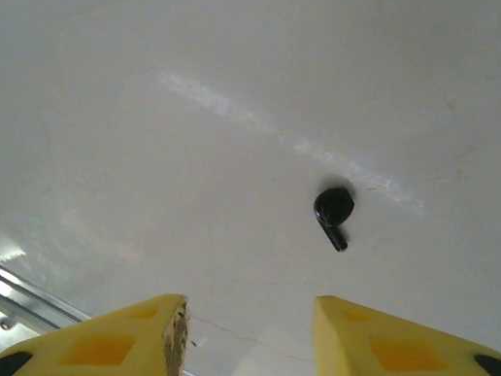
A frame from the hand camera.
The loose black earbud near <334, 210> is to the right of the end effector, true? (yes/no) Yes.
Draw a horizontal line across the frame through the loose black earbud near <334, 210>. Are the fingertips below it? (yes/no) Yes.
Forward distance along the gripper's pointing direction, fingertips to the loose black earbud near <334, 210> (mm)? Approximately 64mm.
